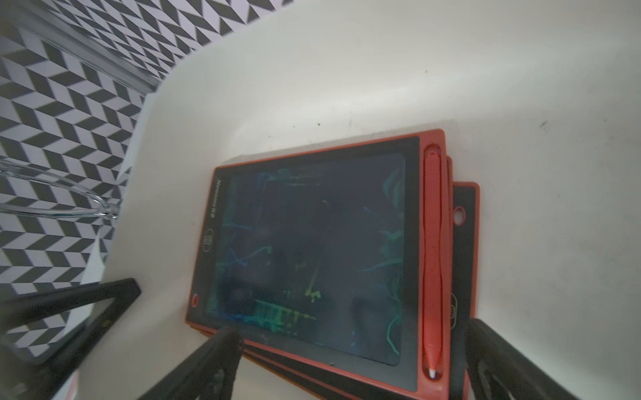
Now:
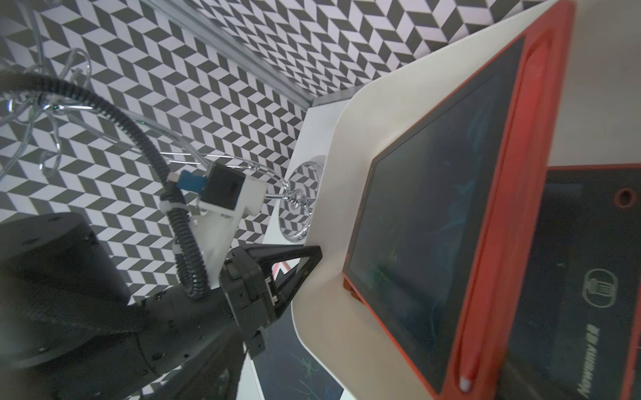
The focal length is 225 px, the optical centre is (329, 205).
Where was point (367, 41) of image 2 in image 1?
[196, 12]
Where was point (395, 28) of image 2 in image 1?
[223, 1]
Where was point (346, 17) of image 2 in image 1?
out of view
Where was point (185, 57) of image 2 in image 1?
out of view
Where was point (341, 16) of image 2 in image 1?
out of view
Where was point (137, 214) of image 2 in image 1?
out of view
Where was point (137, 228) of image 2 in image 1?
out of view
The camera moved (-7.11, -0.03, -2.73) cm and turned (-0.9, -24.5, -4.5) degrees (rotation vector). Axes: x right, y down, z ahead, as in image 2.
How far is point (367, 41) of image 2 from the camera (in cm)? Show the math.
Match in image 1: (196, 12)
Lens distortion: small, but non-square pixels can throw off triangulation
Depth ~ 32.0 cm
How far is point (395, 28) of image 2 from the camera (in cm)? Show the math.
Match in image 1: (223, 1)
Lens distortion: small, but non-square pixels can throw off triangulation
Depth ~ 28.0 cm
